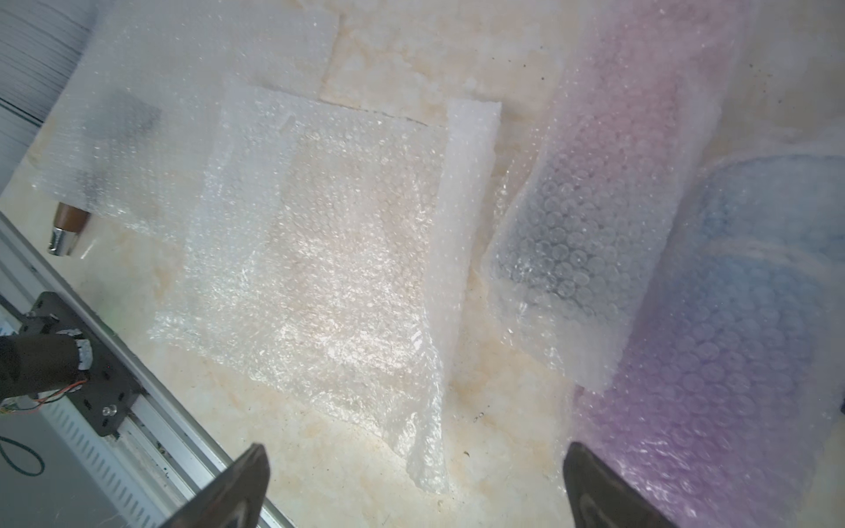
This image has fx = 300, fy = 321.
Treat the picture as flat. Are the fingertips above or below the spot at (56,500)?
above
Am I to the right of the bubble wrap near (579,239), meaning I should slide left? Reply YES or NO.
NO
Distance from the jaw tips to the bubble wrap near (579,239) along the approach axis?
approx. 11.0 centimetres
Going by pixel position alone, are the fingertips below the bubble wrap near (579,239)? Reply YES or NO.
YES
